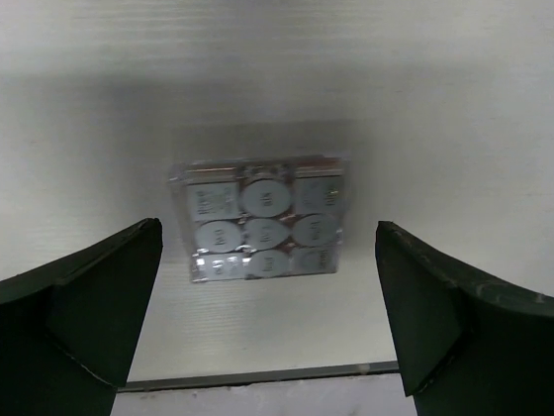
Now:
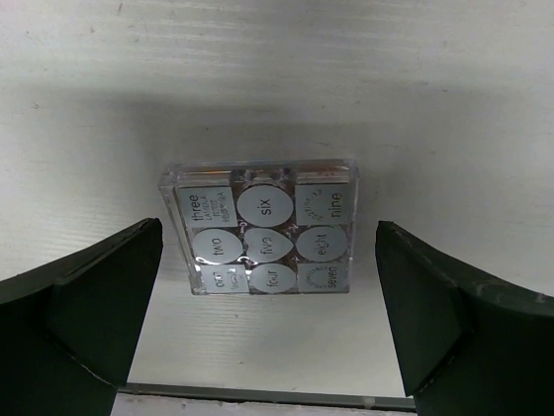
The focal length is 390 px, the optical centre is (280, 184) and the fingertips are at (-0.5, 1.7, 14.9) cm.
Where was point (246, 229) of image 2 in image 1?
[248, 220]
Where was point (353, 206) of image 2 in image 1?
[345, 195]
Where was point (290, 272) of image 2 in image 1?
[285, 257]
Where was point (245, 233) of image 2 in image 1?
[247, 223]
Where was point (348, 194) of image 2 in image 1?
[341, 185]
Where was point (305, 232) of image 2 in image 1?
[301, 220]
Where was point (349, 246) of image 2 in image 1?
[339, 231]
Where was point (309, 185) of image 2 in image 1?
[307, 179]
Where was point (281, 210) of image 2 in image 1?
[280, 201]
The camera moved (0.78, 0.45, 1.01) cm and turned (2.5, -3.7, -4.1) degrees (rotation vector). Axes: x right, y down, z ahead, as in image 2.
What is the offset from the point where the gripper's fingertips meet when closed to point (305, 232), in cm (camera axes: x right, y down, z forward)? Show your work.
In image 1: (301, 220)
Lens distortion: small
Corrected for the turn = (301, 220) rotated by (-2.5, 3.7, 4.1) degrees = (323, 240)
Parallax in x = 323 - 305 = 18 px
Pixels from centre = 323 - 280 = 43 px
Depth = (focal length * move right - pixels from centre * move ahead) / parallax = (390 * 0.78 - 43 * 1.01) / 18 = (304.2 - 43.43) / 18 = 260.77 / 18 = 14.5 cm
Right of the camera = (x - centre x) * depth / focal length = (305 - 280) * 14.5 / 390 = 0.9 cm
Down from the camera = (y - centre y) * depth / focal length = (232 - 184) * 14.5 / 390 = 1.8 cm
Offset = (right, down, depth) - fingertips = (0.9, 1.8, 14.5) - (-0.5, 1.7, 14.9) = (1.4, 0.1, -0.4) cm
Is that point where the fingertips would close? yes
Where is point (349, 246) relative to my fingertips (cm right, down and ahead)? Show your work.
In image 1: (339, 231)
Lens distortion: small, but the shift is too small to rely on once the turn is undone
Estimated depth ~ 15.0 cm
Right of the camera = (x - centre x) * depth / focal length = (349 - 280) * 15.0 / 390 = 2.7 cm
Down from the camera = (y - centre y) * depth / focal length = (246 - 184) * 15.0 / 390 = 2.4 cm
Offset = (right, down, depth) - fingertips = (2.7, 2.4, 15.0) - (-0.5, 1.7, 14.9) = (3.2, 0.7, 0.1) cm
Is that point where the fingertips would close? maybe
